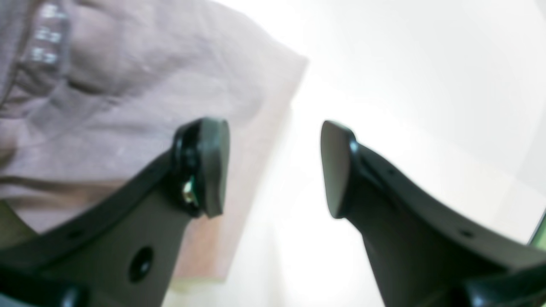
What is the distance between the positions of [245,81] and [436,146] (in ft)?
0.722

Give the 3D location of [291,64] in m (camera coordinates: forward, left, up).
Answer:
(0.205, -0.015, 0.078)

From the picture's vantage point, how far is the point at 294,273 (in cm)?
21.5

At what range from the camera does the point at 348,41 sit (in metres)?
0.223

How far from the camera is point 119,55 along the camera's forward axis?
0.156 metres

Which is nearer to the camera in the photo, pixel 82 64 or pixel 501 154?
pixel 82 64

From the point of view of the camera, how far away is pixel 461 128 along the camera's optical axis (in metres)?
0.269

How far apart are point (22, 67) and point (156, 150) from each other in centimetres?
9.3

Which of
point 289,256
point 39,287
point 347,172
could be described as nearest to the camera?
point 39,287

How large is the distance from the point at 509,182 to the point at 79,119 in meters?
0.458

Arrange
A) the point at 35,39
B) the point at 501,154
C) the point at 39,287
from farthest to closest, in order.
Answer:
the point at 501,154
the point at 35,39
the point at 39,287

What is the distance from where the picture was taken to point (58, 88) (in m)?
0.153

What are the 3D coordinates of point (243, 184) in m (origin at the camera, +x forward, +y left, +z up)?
(0.197, 0.026, -0.026)

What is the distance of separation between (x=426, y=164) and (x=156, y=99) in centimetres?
27.2

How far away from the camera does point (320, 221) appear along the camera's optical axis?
0.220m

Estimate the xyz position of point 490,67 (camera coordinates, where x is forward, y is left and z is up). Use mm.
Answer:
(278, -261, 104)

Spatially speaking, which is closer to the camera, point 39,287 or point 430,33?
point 39,287

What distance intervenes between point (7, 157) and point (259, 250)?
187mm

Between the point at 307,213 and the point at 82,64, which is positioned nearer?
the point at 82,64

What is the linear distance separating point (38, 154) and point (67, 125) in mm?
25

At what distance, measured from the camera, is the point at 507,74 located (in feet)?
0.943

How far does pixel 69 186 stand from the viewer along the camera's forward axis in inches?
6.19

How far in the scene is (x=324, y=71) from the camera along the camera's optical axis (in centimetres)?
21.6
